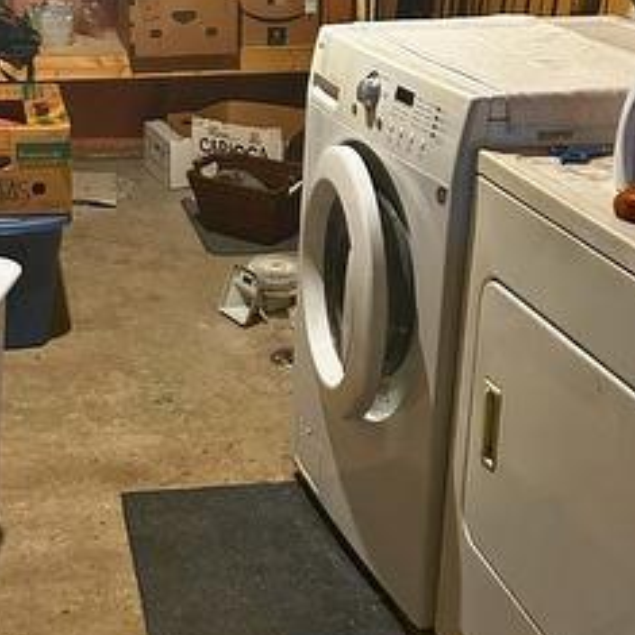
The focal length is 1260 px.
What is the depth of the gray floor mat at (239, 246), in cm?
381.4
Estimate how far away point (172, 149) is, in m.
4.37
